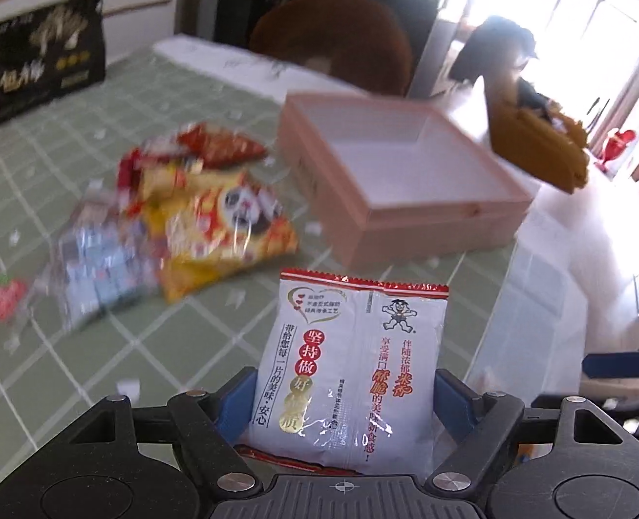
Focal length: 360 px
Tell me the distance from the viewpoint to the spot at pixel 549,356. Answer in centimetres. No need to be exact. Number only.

27

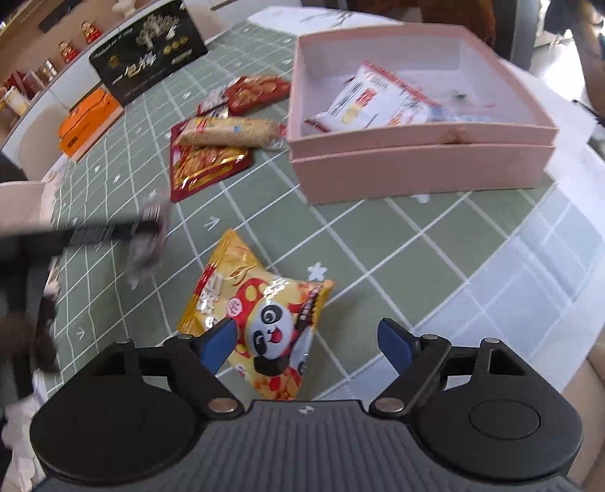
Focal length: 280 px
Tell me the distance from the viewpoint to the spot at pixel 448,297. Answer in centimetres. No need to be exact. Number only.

17

